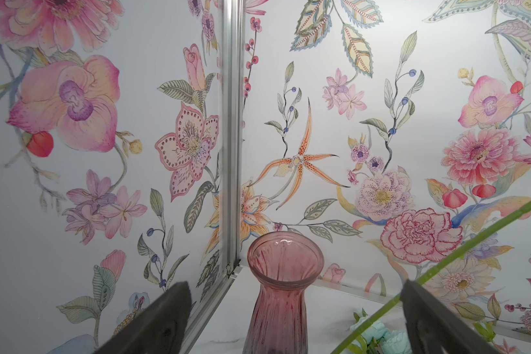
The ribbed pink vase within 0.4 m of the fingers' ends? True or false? True.
